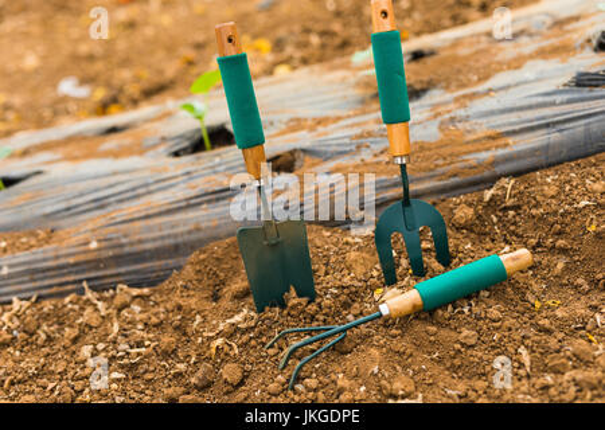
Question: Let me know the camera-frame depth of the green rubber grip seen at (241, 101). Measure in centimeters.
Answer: 62.1 centimeters

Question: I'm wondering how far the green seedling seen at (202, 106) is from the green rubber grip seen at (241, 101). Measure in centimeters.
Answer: 24.2 centimeters

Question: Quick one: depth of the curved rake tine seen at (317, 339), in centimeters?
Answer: 61.7 centimeters

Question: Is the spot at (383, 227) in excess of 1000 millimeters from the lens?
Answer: no

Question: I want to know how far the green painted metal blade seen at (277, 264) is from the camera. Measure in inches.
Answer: 26.4 inches

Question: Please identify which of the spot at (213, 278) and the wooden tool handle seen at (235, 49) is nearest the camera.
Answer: the wooden tool handle seen at (235, 49)

